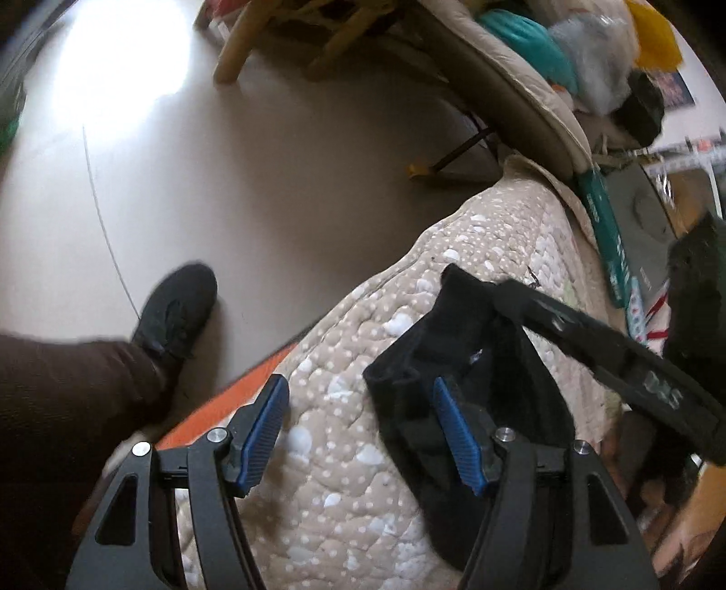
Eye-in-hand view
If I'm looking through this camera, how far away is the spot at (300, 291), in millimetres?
461 mm
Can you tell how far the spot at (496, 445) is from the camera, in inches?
3 in
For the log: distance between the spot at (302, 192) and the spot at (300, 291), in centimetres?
19 cm
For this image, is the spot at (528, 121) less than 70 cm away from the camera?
yes
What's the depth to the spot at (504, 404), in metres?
0.14 m
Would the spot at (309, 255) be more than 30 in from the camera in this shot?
no
